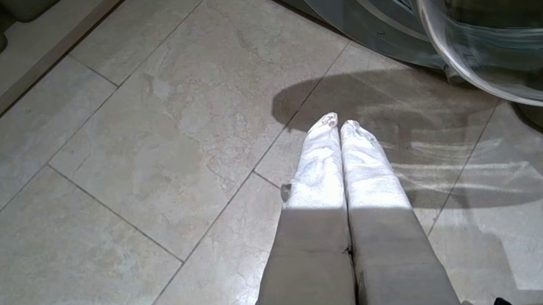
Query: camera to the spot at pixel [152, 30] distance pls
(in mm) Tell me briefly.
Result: Roughly 904 mm from the viewpoint.
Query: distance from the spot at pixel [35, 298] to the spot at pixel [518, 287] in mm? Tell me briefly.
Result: Somewhere around 817 mm.
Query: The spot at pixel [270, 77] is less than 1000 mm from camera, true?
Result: Yes
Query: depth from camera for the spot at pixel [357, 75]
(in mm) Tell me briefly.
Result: 820 mm from the camera.
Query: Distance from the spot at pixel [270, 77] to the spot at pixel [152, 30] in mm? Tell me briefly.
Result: I'd say 287 mm.
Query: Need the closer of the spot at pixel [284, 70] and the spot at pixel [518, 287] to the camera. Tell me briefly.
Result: The closer one is the spot at pixel [518, 287].
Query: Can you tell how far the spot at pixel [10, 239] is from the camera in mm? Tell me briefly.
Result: Roughly 746 mm from the viewpoint.
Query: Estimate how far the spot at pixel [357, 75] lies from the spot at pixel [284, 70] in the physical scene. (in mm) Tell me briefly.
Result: I'd say 150 mm.
